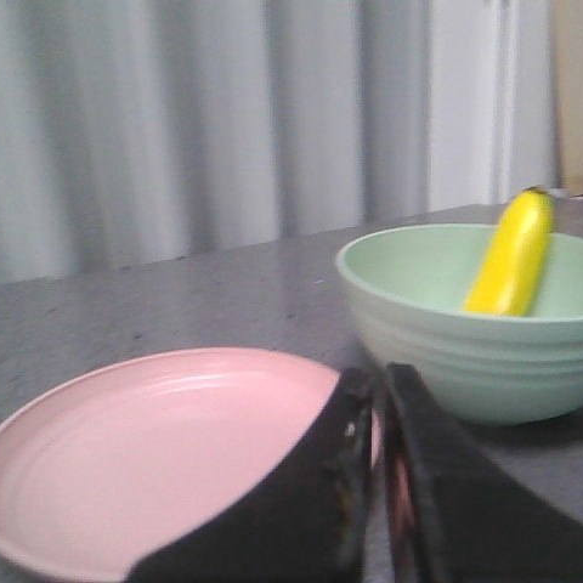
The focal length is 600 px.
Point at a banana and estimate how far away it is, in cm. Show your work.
Location: (511, 267)
Opposite edges: (489, 244), (542, 266)
Size in the image = √((542 − 489)² + (266 − 244)²) = 57 px
Actual size ≈ 4.2 cm
Depth = focal length × actual size / size in the image = 600 × 4.2 / 57 = 44.2 cm
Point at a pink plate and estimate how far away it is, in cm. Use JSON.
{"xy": [134, 452], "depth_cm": 33.5}
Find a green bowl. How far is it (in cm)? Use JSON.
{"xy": [492, 369], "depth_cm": 30.9}
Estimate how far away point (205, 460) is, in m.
0.331
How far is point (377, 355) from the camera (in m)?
0.356
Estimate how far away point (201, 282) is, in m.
0.608
